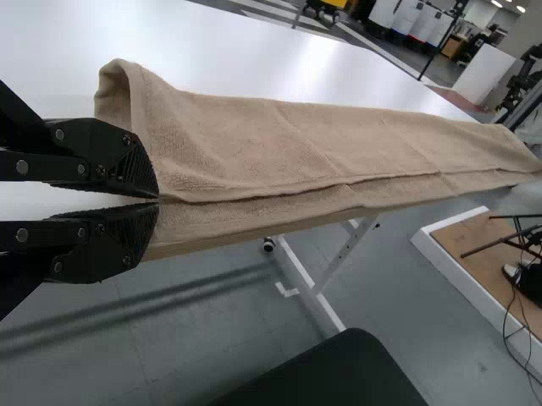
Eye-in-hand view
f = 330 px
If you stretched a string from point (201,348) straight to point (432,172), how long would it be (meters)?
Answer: 0.835m
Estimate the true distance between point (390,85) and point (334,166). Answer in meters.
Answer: 0.534m
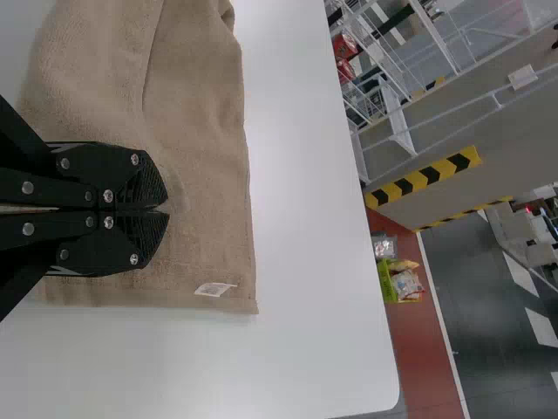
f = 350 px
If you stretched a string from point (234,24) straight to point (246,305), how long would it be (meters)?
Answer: 0.386m
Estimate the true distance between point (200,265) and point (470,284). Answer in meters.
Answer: 4.109m
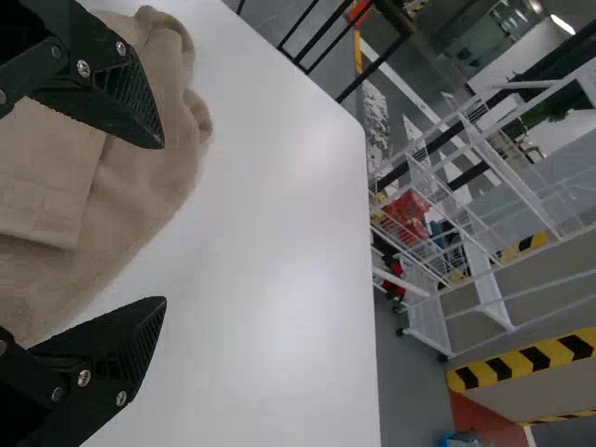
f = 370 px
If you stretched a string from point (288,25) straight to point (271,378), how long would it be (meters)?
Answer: 3.849m
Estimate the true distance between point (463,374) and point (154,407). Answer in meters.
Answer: 2.161m
